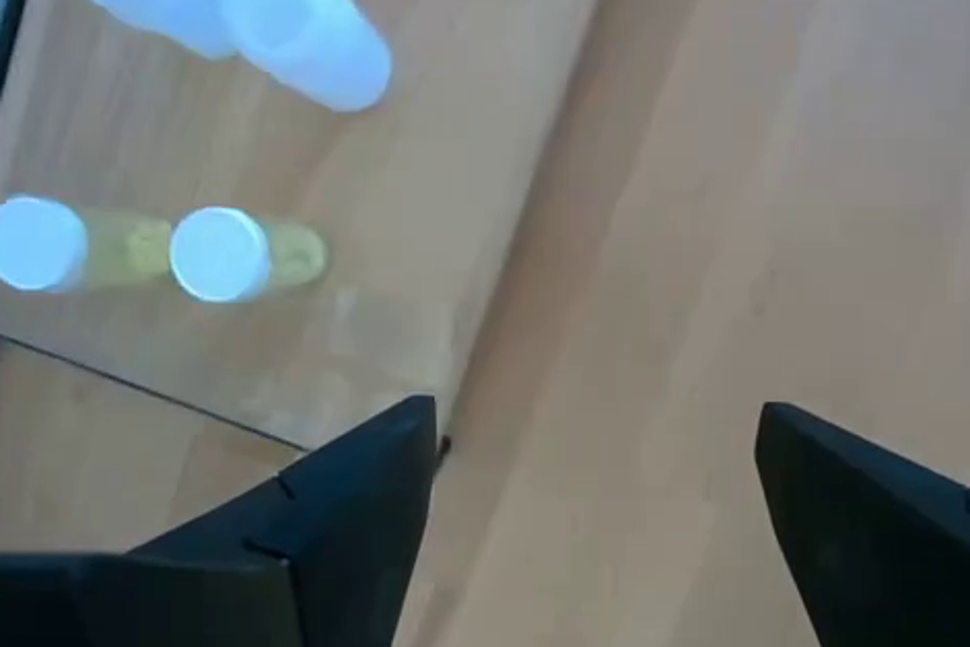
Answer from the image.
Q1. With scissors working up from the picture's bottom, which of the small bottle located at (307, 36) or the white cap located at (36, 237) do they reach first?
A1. the white cap

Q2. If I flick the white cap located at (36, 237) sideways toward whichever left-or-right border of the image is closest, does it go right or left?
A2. left

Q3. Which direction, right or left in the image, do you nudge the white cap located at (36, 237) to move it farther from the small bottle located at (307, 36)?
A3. left

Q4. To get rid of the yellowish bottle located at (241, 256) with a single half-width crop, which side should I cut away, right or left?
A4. left

